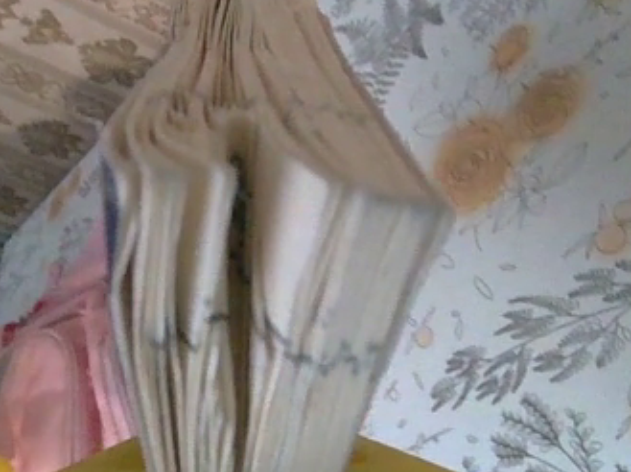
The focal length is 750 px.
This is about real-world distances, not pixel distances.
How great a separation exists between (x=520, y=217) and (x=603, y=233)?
3.6 centimetres

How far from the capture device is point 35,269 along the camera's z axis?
2.447ft

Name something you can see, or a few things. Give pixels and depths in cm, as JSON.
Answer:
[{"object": "navy book", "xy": [246, 267], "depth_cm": 5.9}]

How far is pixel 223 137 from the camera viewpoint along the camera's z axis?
60 millimetres

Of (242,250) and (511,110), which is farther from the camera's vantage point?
(511,110)

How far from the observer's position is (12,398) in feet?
1.393

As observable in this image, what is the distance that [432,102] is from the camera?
0.370 meters

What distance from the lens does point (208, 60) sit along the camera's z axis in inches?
2.75

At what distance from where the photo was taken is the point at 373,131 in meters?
0.063

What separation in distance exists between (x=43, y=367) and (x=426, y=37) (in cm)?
28.6

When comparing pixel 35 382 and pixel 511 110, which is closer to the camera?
pixel 511 110

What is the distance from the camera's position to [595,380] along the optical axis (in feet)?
0.887

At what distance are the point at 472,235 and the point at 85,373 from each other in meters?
0.229

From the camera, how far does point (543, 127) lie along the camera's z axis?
12.44 inches

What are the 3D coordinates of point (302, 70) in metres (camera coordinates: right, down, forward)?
(-0.001, -0.015, 0.069)

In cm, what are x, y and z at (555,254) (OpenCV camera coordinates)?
(9.0, 0.6, 29.5)

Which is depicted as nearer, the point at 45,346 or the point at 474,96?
the point at 474,96

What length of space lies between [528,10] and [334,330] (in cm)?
31.5
